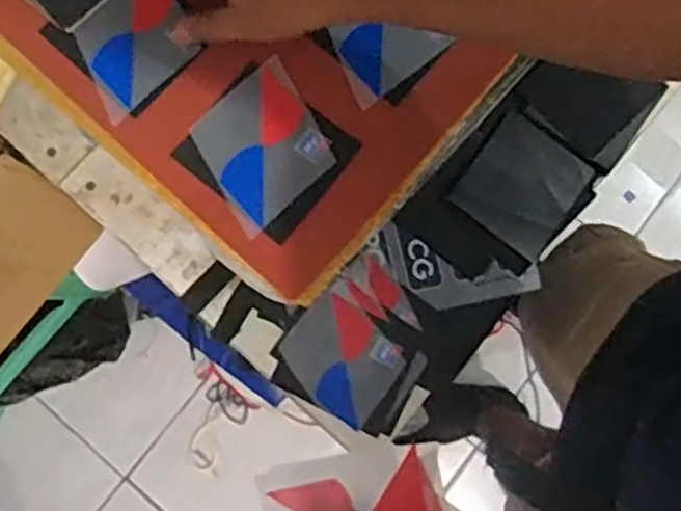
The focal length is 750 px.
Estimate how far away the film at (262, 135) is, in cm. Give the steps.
Endpoints: (226, 93), (300, 197)
True span: about 8.9 cm
Span in the image = sqrt((300 - 226)^2 + (197 - 93)^2) = 128 px
Depth = focal length * true span / span in the image = 750 * 8.9 / 128 = 52.1 cm
